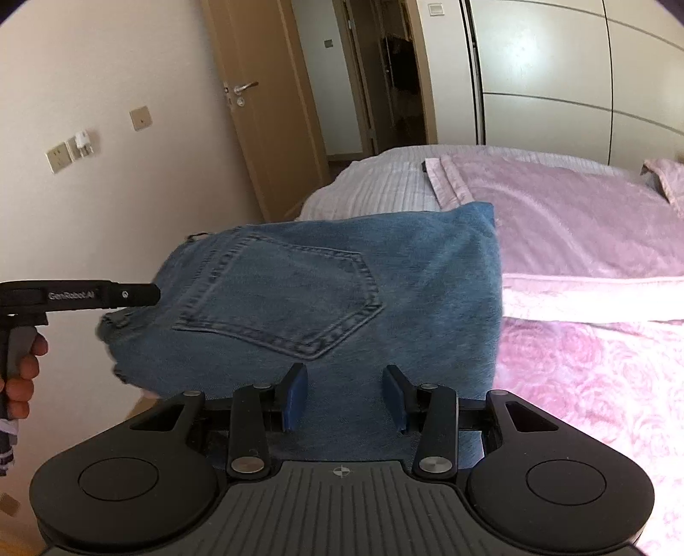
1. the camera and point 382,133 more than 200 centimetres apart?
Yes.
